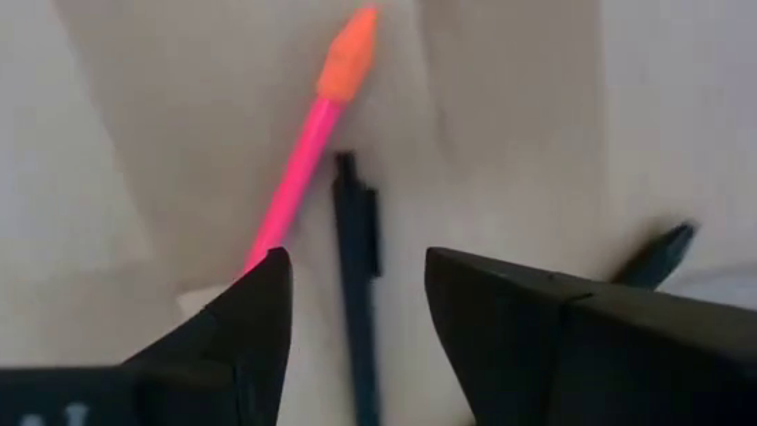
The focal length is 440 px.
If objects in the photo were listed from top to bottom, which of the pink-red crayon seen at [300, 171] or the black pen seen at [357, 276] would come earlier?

the pink-red crayon

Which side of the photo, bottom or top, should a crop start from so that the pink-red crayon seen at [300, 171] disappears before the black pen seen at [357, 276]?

top

